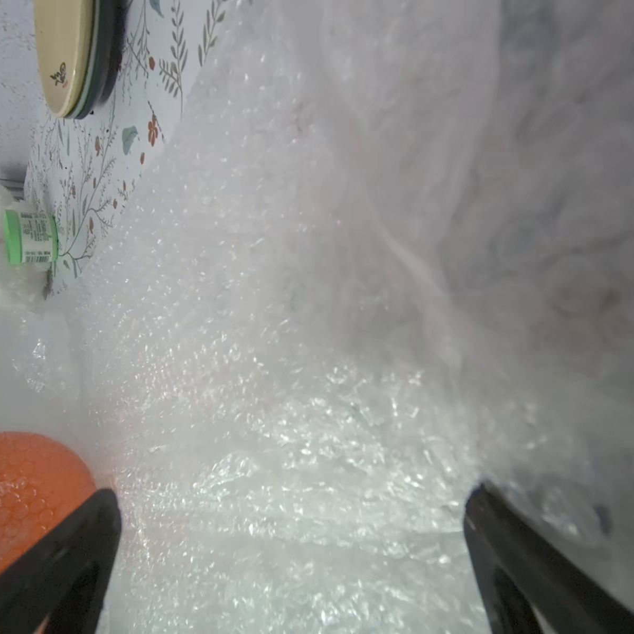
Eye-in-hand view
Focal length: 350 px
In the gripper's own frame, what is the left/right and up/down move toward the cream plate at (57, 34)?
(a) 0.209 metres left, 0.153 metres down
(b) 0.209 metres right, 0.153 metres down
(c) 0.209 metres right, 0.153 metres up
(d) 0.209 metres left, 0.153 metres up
d
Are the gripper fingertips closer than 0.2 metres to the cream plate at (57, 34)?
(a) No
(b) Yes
a
